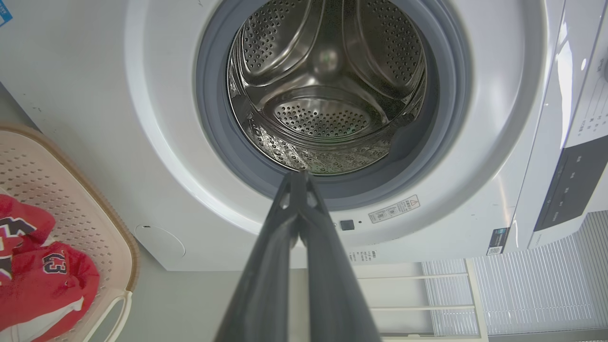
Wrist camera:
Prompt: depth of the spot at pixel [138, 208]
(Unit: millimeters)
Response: 434 millimeters

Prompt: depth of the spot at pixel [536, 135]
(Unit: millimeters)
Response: 270 millimeters

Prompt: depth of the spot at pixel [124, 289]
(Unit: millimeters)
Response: 355 millimeters

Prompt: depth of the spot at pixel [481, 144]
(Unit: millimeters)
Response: 297 millimeters

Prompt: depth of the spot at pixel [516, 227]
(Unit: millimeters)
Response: 352 millimeters

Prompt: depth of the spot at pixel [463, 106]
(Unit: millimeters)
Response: 278 millimeters

